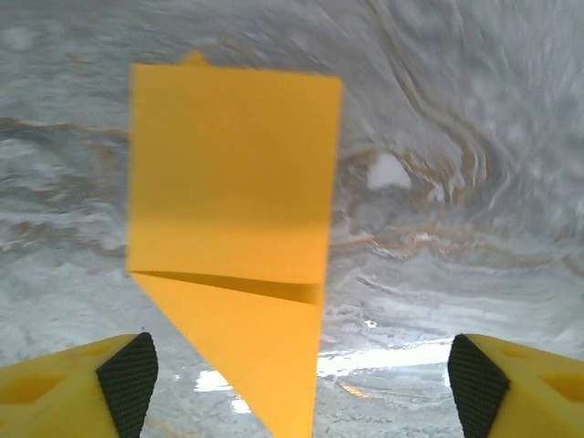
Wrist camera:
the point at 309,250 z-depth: 18 cm
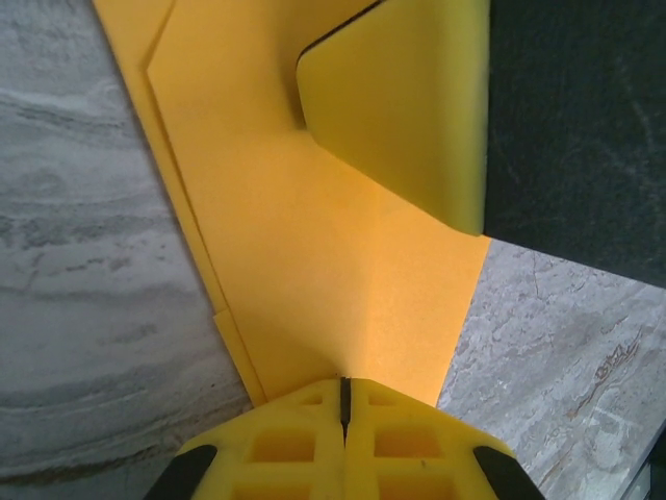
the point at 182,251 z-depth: 7 cm
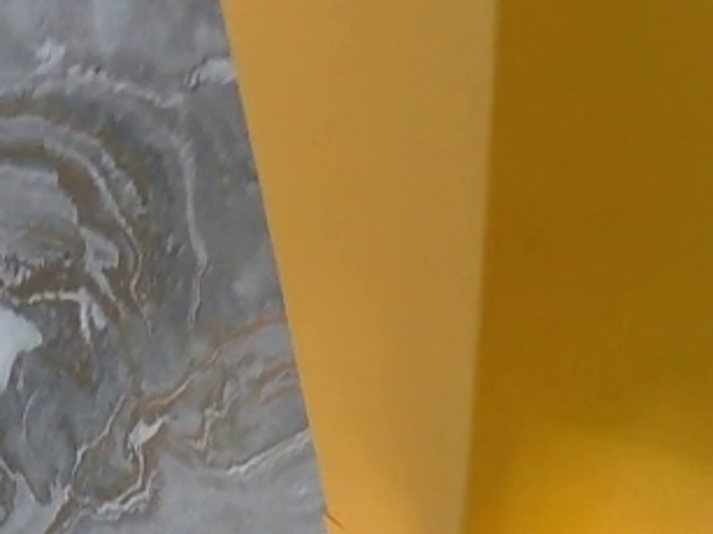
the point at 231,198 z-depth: 14 cm
